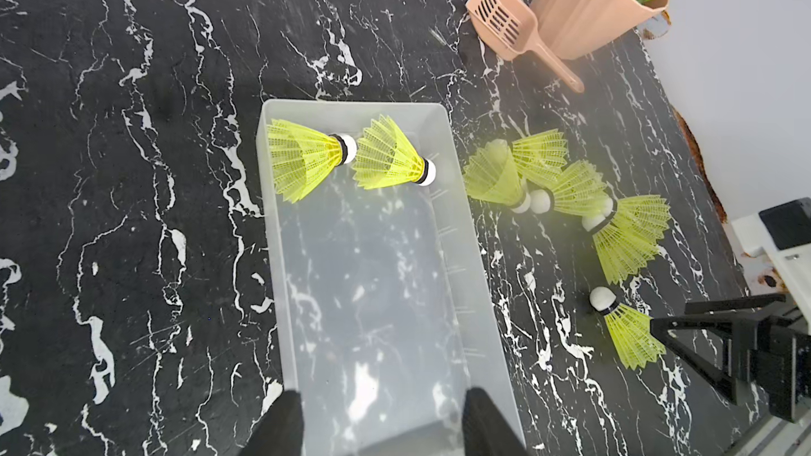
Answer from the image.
Of the neon yellow plastic shuttlecock at x=639, y=347 and the translucent frosted plastic box at x=388, y=333, the fingers are closer to the translucent frosted plastic box.
